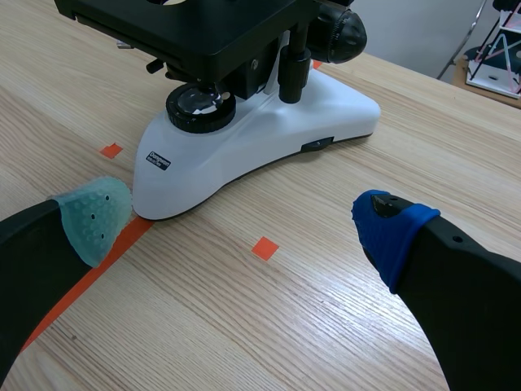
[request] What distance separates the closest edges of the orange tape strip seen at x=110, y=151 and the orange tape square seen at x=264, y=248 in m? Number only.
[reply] 0.197
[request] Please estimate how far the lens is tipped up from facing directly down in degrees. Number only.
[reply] 35
